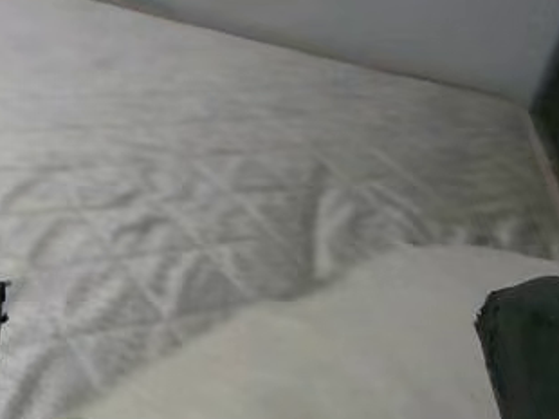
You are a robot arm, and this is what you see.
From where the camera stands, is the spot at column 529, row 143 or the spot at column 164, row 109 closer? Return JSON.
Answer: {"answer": "spot at column 164, row 109"}
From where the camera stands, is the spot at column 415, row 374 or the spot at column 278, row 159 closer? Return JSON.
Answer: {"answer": "spot at column 415, row 374"}
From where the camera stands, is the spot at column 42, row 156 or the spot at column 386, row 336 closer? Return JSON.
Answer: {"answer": "spot at column 386, row 336"}
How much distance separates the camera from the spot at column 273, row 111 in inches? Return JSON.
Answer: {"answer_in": 43.5}
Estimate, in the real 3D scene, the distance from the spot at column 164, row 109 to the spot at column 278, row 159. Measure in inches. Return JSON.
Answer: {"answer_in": 7.3}
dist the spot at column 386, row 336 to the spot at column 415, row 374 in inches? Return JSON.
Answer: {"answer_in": 1.5}
